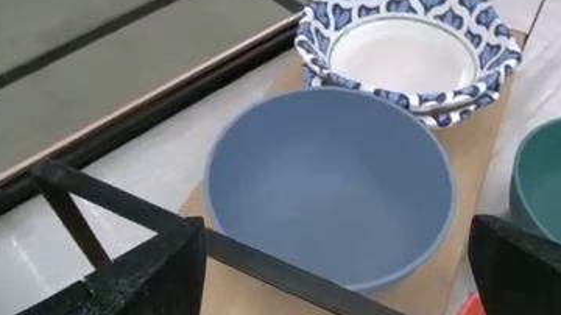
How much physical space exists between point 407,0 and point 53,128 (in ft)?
5.418

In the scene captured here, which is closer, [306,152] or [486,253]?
[486,253]

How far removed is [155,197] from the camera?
0.443m

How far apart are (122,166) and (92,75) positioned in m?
1.711

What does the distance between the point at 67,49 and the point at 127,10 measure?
345 millimetres

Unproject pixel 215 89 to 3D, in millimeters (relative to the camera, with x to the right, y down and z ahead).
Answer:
(-67, -71, 529)

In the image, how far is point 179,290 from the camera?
88mm

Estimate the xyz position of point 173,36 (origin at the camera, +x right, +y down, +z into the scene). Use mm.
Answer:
(-462, -524, 2194)

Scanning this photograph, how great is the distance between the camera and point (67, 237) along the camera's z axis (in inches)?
16.47

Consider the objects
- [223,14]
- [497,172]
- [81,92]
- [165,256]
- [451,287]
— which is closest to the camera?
[165,256]

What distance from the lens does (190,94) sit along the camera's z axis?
513mm

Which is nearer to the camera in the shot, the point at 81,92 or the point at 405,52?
the point at 405,52

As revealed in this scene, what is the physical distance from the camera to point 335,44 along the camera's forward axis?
47.6 cm

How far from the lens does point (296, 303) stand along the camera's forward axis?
33.7cm

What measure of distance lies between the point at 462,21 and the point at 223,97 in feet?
0.800

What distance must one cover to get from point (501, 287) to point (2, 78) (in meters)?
2.273

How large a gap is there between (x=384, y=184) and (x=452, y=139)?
11.4cm

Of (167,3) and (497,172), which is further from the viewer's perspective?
(167,3)

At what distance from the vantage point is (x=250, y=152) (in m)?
0.346

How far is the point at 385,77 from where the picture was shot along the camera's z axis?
1.519 feet

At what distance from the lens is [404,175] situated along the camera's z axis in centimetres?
34.0

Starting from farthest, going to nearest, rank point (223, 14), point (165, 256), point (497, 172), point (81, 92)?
point (223, 14)
point (81, 92)
point (497, 172)
point (165, 256)

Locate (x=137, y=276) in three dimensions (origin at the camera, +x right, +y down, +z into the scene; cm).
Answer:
(-2.2, 1.8, 7.7)
